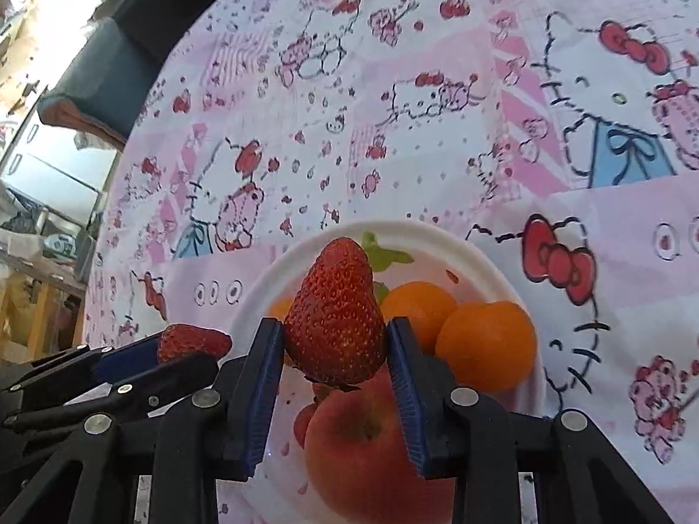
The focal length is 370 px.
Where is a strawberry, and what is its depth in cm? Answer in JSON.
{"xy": [334, 329], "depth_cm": 11.3}
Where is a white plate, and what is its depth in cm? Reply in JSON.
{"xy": [280, 490], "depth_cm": 18.8}
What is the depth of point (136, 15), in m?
0.481
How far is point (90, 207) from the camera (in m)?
2.146
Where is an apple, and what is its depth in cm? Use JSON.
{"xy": [361, 471], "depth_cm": 11.7}
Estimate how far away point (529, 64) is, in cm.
19.4
